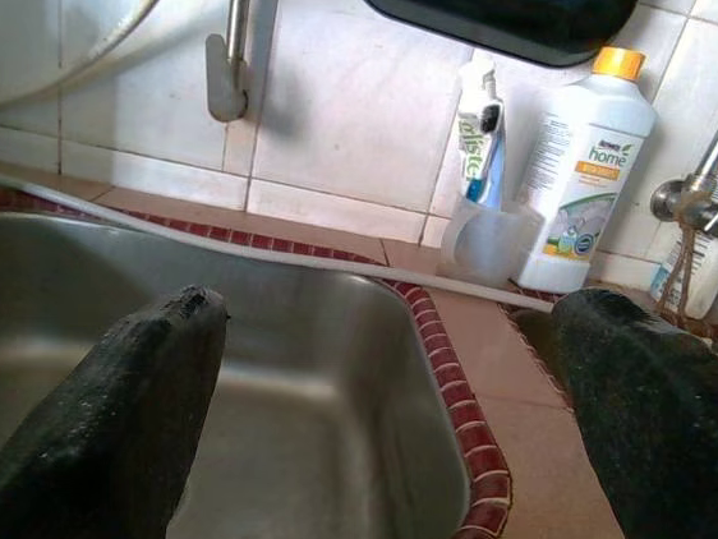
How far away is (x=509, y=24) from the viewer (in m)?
0.463

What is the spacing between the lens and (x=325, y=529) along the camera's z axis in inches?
14.97

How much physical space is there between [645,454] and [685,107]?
1.900ft

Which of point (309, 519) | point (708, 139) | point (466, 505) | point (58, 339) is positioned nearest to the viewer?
point (466, 505)

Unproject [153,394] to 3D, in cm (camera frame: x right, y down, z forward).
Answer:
(-2.7, 1.7, 6.7)

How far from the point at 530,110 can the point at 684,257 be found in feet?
0.725

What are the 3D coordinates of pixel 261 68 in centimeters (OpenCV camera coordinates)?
(-9.4, -19.2, 48.8)

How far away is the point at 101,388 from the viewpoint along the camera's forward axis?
6.2cm

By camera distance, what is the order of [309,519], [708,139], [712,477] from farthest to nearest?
1. [708,139]
2. [309,519]
3. [712,477]

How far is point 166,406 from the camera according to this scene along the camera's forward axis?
7.1cm

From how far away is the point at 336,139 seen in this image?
1.710ft

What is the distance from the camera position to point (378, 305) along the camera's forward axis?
1.498 ft

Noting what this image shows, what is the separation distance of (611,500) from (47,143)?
0.569 m

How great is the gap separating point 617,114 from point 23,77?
21.45 inches

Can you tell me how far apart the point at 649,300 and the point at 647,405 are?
57.1 cm

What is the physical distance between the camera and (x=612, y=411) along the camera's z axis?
8.2cm

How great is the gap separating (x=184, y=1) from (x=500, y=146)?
31.2cm

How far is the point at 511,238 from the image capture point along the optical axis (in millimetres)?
455

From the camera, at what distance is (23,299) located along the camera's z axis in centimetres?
45.0

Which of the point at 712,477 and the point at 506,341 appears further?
the point at 506,341

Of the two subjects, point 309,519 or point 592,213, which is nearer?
point 309,519

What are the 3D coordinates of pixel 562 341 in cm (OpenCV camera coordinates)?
(3.9, 1.4, 9.9)

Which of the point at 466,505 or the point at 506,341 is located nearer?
the point at 466,505
